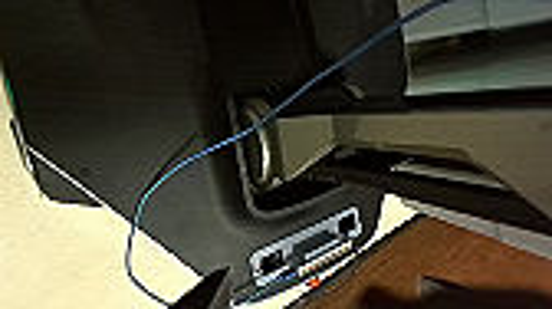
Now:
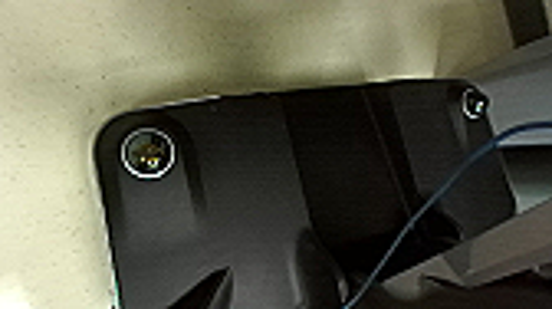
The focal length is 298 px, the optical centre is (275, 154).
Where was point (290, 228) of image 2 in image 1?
[189, 61]
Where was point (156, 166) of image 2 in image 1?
out of view
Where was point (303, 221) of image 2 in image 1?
[202, 56]
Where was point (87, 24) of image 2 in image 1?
out of view
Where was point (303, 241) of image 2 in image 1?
[202, 74]
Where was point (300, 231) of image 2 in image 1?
[199, 65]
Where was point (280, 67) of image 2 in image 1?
out of view
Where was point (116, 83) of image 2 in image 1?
out of view
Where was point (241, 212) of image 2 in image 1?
[138, 39]
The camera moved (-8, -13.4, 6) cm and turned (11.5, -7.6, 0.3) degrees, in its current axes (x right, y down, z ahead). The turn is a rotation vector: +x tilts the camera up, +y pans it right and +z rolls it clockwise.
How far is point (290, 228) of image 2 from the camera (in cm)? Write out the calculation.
Match in image 1: (189, 61)
Lens distortion: small
With the camera's turn undone = (189, 61) rotated by (-11.5, 7.6, -0.3) degrees = (233, 126)
Disparity in y = 126 - 228 = -102 px
Pixels from centre = 126 - 154 = -28 px
Depth = (focal length × move down - pixels from centre × move ahead) / disparity = (298 × (-13.4) - (-28) × 6) / (-102) = (-3993.2 - (-168)) / (-102) = -3825.2 / (-102) = 37.5 cm
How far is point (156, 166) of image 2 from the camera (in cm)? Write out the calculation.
Match in image 1: out of view, so can't triangulate
Estimated depth ≈ 33.2 cm
